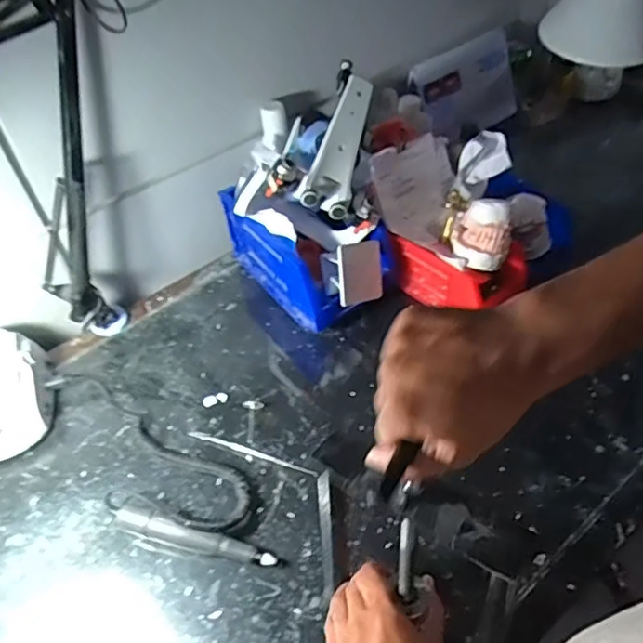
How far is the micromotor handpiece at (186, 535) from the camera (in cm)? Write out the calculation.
Endpoints: (115, 511), (273, 567)
True span ≈ 16.8 cm
Apparent span = √((273 - 115)² + (567 - 511)²) = 168 px
Focal length ≈ 580 px
Distance from the camera = focal length · true span / apparent span = 580 · 16.8 / 168 = 58.0 cm
